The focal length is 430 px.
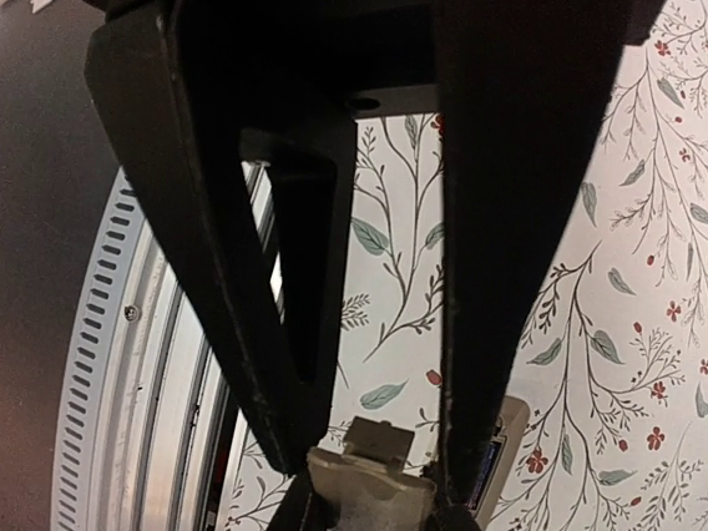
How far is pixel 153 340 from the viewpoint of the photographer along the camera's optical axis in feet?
0.87

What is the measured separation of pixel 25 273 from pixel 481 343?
14.43 inches

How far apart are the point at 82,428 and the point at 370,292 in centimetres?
23.6

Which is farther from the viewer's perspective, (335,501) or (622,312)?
(622,312)

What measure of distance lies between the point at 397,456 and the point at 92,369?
0.922 feet

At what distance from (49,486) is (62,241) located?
19.9 centimetres

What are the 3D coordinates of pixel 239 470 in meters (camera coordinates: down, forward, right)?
(0.133, 0.249, -0.075)

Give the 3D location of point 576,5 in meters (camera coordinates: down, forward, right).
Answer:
(-0.024, 0.030, 0.020)

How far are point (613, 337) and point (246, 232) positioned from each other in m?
0.27

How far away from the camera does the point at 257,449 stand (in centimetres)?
25.1

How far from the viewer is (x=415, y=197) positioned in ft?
0.88

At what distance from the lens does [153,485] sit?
24.9 cm

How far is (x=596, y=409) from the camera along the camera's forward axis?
0.24 meters

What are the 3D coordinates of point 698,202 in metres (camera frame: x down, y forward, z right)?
(-0.049, 0.256, 0.271)

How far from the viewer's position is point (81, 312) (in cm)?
27.0

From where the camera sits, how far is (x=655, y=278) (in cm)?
25.0

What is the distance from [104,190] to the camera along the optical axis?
0.28 metres

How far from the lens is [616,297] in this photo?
250mm

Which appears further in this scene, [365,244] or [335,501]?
[365,244]

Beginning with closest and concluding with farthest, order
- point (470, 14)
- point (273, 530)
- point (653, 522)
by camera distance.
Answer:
1. point (470, 14)
2. point (273, 530)
3. point (653, 522)

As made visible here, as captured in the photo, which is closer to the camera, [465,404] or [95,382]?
[465,404]

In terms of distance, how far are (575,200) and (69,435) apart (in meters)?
0.35

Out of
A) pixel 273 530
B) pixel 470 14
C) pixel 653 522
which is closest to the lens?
pixel 470 14
